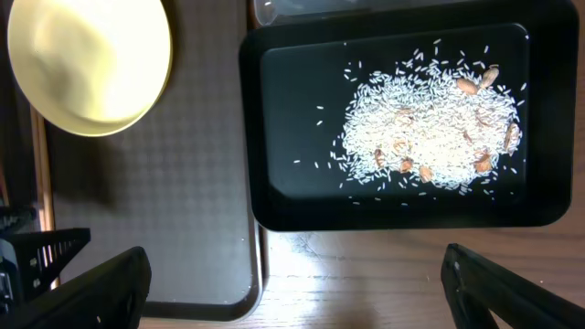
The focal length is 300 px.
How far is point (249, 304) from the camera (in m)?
0.328
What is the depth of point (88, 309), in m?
0.070
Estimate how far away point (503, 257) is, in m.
0.293
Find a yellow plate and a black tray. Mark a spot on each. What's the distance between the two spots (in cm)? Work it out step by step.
Yellow plate: at (90, 45), depth ~ 31.8 cm
Black tray: at (295, 56), depth ~ 29.4 cm
Offset across the image ~ 22.3 cm
Depth offset = 31.8 - 29.4 = 2.4 cm
Distance = sqrt(offset across the image**2 + depth offset**2) = sqrt(22.3**2 + 2.4**2) = 22.4 cm
